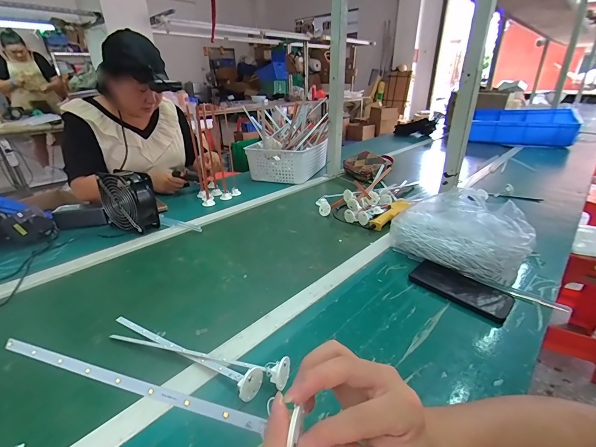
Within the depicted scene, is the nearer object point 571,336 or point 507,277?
point 507,277

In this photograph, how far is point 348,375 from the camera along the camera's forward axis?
21.9 centimetres

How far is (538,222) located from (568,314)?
825 mm

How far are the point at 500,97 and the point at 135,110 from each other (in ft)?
7.45

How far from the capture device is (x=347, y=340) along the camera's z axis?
1.500 ft

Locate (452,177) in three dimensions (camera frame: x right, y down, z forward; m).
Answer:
(0.474, -0.142, 0.915)

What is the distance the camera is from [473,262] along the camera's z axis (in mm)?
566

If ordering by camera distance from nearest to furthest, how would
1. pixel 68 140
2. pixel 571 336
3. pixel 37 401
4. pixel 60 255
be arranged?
pixel 37 401 < pixel 60 255 < pixel 68 140 < pixel 571 336

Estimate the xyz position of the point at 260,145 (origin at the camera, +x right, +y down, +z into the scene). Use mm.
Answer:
(-157, -326, 1238)

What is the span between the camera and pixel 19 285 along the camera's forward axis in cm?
59.0

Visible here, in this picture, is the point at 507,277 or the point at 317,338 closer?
the point at 317,338

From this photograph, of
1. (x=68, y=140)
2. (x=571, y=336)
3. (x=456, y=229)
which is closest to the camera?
(x=456, y=229)

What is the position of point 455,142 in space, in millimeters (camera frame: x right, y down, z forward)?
(458, -236, 866)

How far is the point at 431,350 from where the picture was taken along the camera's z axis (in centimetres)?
43.4

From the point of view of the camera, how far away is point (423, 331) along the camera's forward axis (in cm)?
46.6

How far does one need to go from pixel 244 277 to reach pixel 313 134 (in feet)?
2.81

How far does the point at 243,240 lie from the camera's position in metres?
0.76

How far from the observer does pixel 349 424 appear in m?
0.20

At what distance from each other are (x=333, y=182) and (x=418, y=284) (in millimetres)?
672

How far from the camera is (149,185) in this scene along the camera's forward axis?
0.76m

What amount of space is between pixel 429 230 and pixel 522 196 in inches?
22.36

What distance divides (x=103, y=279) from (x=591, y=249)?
5.256ft

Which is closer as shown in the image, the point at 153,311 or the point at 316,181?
the point at 153,311
